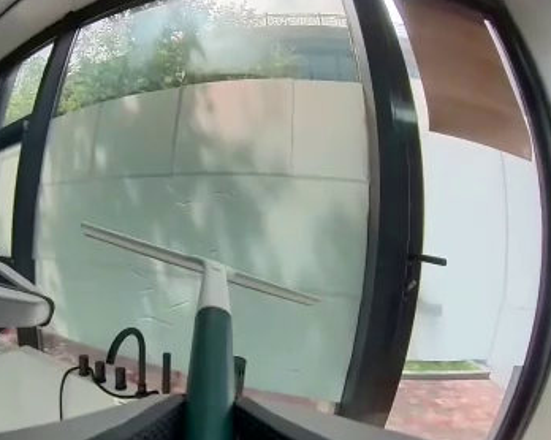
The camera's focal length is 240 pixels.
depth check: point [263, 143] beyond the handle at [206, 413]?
yes
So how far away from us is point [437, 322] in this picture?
78.6 cm
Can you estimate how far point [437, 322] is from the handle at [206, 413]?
99.5 cm
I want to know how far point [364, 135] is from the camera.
90.1 cm
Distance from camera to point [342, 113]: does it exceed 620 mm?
yes
